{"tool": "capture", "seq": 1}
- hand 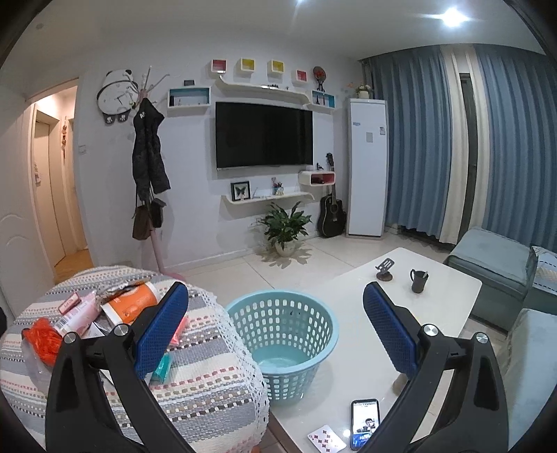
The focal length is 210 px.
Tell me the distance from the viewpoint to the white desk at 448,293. 0.78 meters
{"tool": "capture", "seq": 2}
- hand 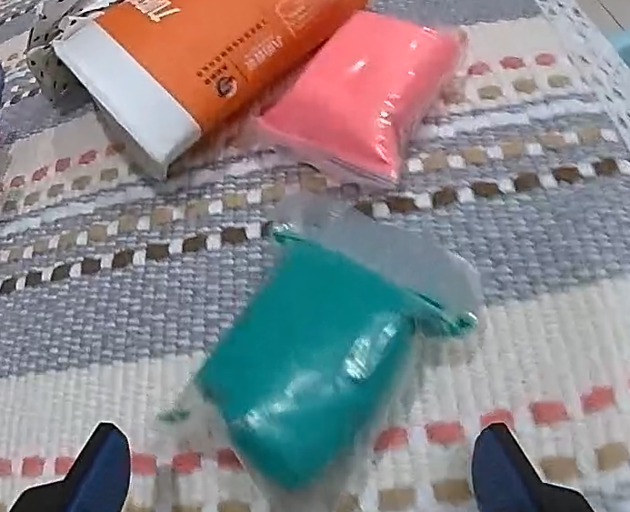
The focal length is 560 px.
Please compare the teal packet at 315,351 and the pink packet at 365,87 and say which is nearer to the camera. the teal packet
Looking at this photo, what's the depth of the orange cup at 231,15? 0.17 meters
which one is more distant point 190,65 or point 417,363 point 190,65
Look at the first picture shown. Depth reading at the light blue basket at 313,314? 0.51 meters
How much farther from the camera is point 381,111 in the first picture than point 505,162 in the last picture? 1.84 meters
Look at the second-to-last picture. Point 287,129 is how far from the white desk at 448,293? 1.96 meters
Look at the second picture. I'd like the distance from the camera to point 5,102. 0.26 meters
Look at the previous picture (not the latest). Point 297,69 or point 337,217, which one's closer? point 297,69
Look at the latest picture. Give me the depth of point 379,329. 0.12 meters
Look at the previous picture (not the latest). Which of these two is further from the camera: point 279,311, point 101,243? point 101,243
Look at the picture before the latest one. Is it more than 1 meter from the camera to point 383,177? yes
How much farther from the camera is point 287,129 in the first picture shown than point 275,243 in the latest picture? 1.86 meters
